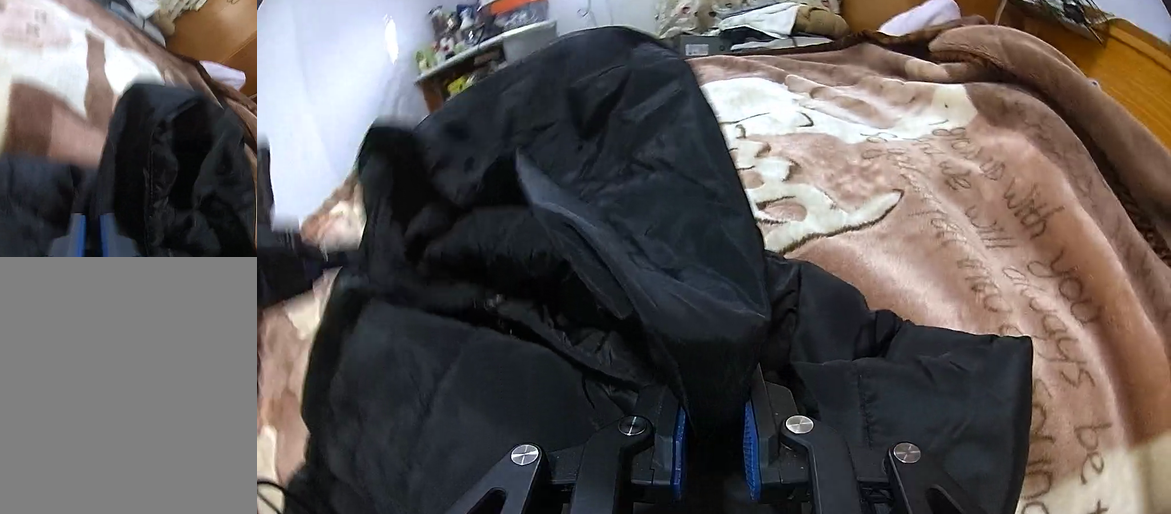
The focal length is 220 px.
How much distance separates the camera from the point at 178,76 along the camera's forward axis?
889 millimetres

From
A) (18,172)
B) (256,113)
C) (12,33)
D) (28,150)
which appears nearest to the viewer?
(18,172)

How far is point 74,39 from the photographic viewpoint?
1.565 feet

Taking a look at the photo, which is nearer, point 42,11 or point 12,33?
point 12,33

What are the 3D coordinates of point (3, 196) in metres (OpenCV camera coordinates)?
(-0.104, 0.056, 0.157)

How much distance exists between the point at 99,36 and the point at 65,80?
30.4cm

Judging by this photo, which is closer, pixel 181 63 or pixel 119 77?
pixel 119 77

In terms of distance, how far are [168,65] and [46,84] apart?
0.669m

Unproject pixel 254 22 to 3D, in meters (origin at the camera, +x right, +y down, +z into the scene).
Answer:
(0.687, -0.585, 0.949)

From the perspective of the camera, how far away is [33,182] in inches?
7.19

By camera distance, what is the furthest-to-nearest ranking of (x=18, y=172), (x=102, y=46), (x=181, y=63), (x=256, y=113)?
1. (x=181, y=63)
2. (x=256, y=113)
3. (x=102, y=46)
4. (x=18, y=172)

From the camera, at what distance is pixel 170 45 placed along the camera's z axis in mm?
1481

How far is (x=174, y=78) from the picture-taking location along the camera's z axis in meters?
0.826

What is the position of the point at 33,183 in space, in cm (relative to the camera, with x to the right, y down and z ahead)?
(-8.6, 4.9, 18.2)

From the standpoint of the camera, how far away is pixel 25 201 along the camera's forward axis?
169 millimetres

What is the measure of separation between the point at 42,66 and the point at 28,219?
256 mm

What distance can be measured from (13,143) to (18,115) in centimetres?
4.1

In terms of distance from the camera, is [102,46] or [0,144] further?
[102,46]

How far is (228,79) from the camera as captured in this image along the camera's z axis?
100.9cm

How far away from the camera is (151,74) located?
65.9 centimetres

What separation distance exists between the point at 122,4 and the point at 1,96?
4.205ft

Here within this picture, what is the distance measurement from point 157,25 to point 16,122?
1392 millimetres

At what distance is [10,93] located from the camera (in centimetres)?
24.8
